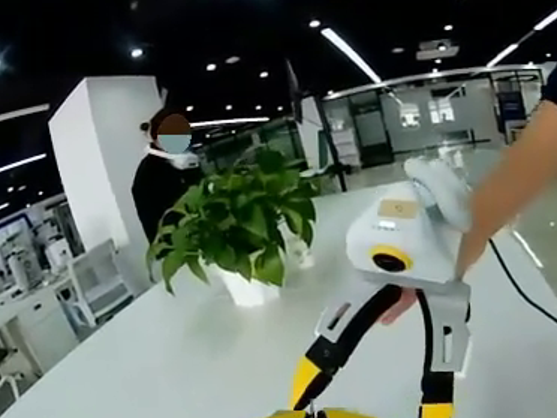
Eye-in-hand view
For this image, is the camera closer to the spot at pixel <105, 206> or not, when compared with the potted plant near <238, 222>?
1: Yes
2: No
2
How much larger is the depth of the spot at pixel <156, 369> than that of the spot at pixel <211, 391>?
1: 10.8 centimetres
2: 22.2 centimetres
1
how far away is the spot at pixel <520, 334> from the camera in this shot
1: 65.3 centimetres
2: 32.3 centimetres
2
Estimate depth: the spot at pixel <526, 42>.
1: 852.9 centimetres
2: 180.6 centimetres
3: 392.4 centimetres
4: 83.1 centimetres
3
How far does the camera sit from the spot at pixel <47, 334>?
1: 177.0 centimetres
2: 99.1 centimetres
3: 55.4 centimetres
1
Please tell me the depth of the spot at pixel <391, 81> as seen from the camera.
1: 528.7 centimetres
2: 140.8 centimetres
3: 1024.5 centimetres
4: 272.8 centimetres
1
